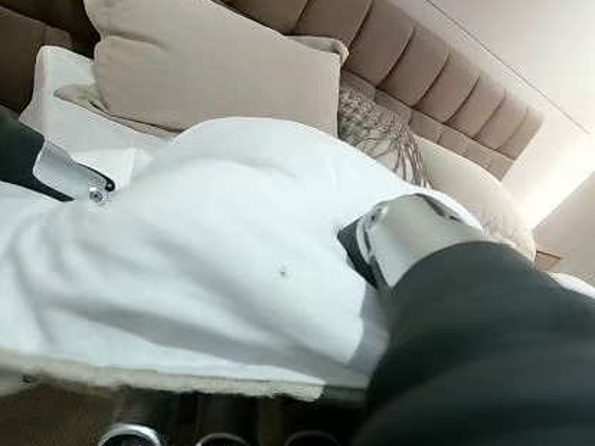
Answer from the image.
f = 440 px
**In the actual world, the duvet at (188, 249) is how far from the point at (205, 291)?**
10 millimetres

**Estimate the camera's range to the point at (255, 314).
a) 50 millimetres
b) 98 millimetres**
b

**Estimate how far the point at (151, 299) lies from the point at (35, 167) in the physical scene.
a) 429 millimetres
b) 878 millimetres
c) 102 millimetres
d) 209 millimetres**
c

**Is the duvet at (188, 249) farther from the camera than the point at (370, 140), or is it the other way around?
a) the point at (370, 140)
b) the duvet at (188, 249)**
a

